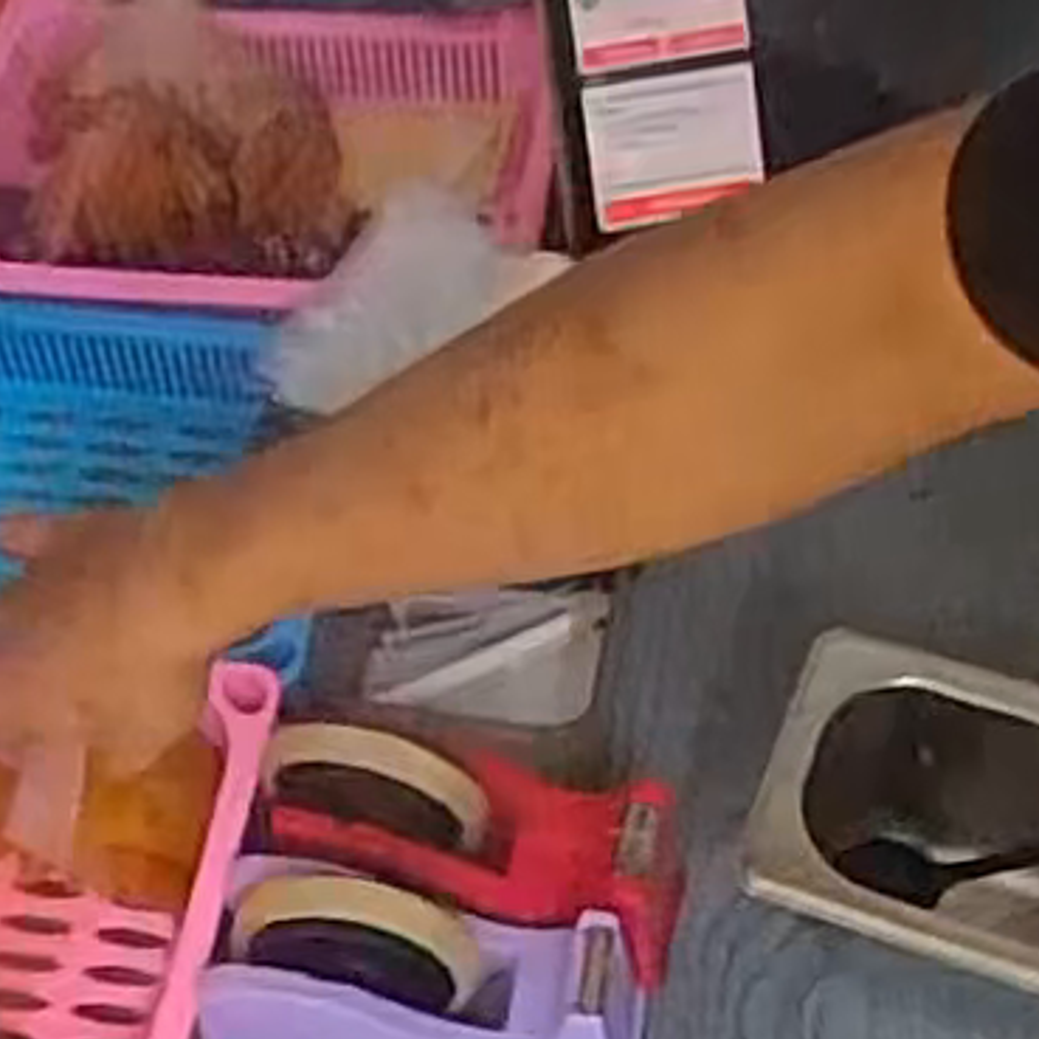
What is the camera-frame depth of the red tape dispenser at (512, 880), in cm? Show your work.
Edges: (262, 811), (680, 890)
Physical span parallel to the image plane ≈ 16.0 cm
Apparent span = sqrt((680 - 262)^2 + (890 - 811)^2) = 425 px
Focal length ≈ 1790 px
Distance from the camera = focal length * physical span / apparent span = 1790 * 16.0 / 425 = 67.4 cm
